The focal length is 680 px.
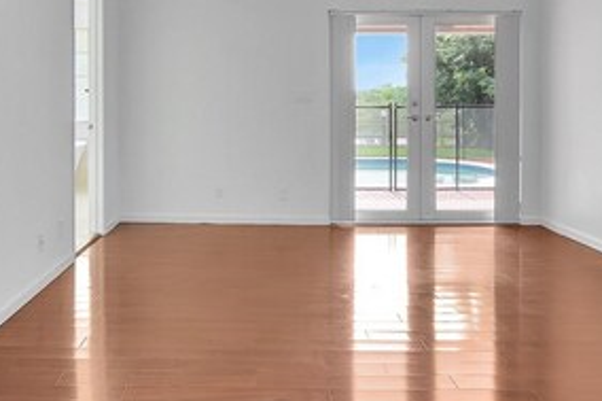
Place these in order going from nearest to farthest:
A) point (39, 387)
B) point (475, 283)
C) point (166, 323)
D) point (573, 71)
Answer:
point (39, 387), point (166, 323), point (475, 283), point (573, 71)

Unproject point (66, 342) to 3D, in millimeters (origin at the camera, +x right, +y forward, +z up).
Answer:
(-1117, 3276, -660)

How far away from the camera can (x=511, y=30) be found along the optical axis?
21.4 ft

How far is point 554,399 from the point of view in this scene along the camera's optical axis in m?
2.79

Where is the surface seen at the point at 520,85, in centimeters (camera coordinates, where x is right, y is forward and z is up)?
(209, 660, 112)

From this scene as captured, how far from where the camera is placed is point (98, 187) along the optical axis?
5828 mm

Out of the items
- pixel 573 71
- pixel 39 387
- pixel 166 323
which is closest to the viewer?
pixel 39 387

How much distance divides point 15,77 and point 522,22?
15.7 feet

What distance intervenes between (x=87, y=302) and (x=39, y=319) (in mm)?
384

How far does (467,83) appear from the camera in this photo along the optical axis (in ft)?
21.5

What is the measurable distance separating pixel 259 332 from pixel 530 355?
1263mm

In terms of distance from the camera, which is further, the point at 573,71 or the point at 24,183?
the point at 573,71

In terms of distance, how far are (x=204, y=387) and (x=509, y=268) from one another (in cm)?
284

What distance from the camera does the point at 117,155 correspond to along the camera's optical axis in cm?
627

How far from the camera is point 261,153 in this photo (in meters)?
6.51

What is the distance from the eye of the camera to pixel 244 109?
6.44m

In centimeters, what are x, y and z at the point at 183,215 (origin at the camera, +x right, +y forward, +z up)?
(-114, 656, -12)

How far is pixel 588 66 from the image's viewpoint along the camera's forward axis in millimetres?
5638

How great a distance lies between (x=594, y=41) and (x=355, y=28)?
2084mm

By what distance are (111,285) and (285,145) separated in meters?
2.65

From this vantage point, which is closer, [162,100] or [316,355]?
[316,355]

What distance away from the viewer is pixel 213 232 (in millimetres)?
6177

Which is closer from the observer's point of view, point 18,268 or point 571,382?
point 571,382
